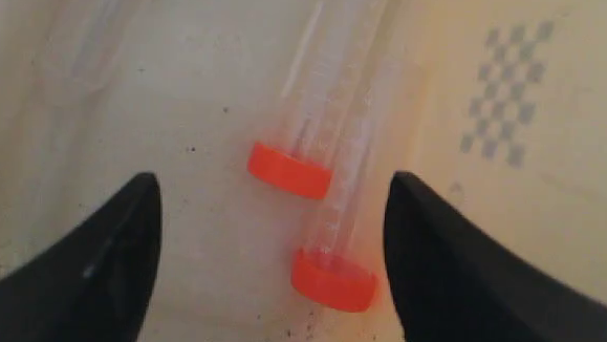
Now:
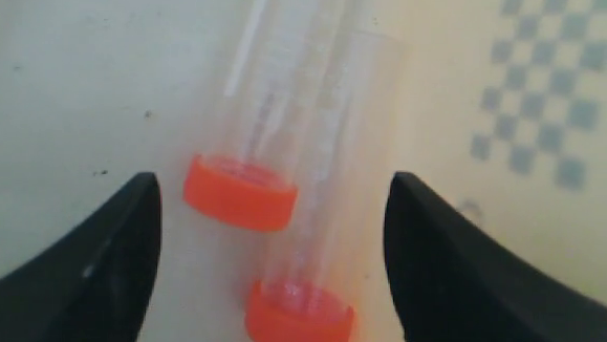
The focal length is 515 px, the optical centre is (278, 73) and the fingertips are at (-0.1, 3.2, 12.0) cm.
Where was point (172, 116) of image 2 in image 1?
[243, 110]
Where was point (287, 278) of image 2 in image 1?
[322, 240]
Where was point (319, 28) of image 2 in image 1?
[353, 52]
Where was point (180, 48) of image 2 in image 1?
[252, 61]
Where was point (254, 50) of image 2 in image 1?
[303, 65]
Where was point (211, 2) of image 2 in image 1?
[276, 29]
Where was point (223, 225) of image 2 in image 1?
[275, 193]
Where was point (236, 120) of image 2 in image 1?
[288, 116]
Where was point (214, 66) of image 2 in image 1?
[275, 75]
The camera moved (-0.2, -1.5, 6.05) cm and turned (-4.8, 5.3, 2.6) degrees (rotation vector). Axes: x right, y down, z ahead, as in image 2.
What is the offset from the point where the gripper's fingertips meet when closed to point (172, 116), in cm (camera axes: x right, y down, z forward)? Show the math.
Same point in image 1: (243, 110)
Lens distortion: small
Corrected for the turn = (243, 110) rotated by (4.8, -5.3, -2.6) degrees = (196, 70)
Shift in y = 70 - 116 = -46 px
Pixels from centre = 70 - 73 = -3 px
Depth = (focal length · move down - pixels from centre · move ahead) / shift = (515 · (-1.5) - (-3) · 6.05) / (-46) = (-772.5 - (-18.15)) / (-46) = -754.35 / (-46) = 16.4 cm
Right of the camera = (x - centre x) · depth / focal length = (172 - 278) · 16.4 / 515 = -3.4 cm
Down from the camera = (y - centre y) · depth / focal length = (116 - 73) · 16.4 / 515 = 1.4 cm
Offset = (right, down, depth) - fingertips = (-3.4, 1.4, 16.4) - (-0.1, 3.2, 12.0) = (-3.3, -1.8, 4.4) cm
Between the fingers? no
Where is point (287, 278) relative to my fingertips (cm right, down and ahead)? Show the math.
Same point in image 1: (322, 240)
Lens distortion: small
Corrected for the turn = (322, 240) rotated by (4.8, -5.3, -2.6) degrees = (280, 192)
Shift in y = 192 - 278 = -86 px
Pixels from centre = 192 - 73 = 119 px
Depth = (focal length · move down - pixels from centre · move ahead) / shift = (515 · (-1.5) - 119 · 6.05) / (-86) = (-772.5 - 719.95) / (-86) = -1492.45 / (-86) = 17.4 cm
Right of the camera = (x - centre x) · depth / focal length = (287 - 278) · 17.4 / 515 = 0.3 cm
Down from the camera = (y - centre y) · depth / focal length = (278 - 73) · 17.4 / 515 = 6.9 cm
Offset = (right, down, depth) - fingertips = (0.3, 6.9, 17.4) - (-0.1, 3.2, 12.0) = (0.4, 3.7, 5.4) cm
Between the fingers? no
